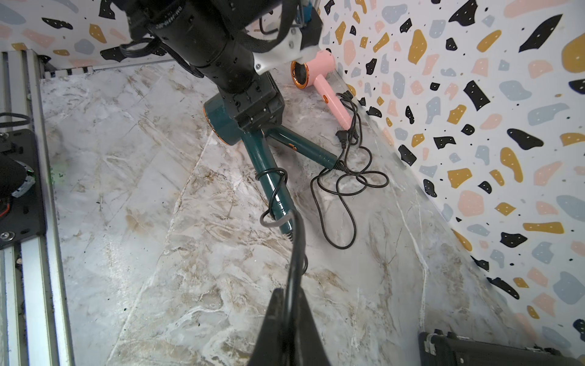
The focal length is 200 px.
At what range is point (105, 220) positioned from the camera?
0.35m

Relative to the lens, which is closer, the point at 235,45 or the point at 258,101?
the point at 235,45

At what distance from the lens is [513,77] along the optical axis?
0.36 m

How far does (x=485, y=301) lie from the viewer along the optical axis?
0.44 m

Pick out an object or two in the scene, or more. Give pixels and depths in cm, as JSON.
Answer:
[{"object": "green hair dryer", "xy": [268, 171], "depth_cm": 30.8}]

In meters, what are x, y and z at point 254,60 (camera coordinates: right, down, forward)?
(-0.041, -0.138, 0.251)

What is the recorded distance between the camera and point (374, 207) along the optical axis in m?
0.48

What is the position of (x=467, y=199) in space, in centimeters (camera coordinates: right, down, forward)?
(42.0, 3.9, 48.0)

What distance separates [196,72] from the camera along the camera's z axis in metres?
0.23

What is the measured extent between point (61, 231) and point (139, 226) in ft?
0.36

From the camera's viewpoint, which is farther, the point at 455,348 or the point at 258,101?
the point at 455,348

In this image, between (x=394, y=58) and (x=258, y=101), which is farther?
(x=394, y=58)

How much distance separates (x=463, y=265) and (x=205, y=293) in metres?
0.55

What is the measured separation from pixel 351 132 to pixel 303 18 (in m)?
0.34

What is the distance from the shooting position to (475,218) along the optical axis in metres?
0.48

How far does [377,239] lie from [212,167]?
38.4 cm

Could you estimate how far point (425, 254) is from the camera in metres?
0.46

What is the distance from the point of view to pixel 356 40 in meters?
0.59
